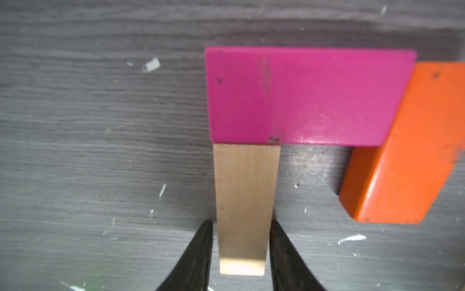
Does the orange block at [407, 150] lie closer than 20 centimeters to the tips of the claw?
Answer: Yes
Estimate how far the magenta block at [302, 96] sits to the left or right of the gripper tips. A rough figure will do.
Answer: 0.02 meters to the right
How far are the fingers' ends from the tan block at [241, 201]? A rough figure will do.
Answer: Approximately 0.04 meters
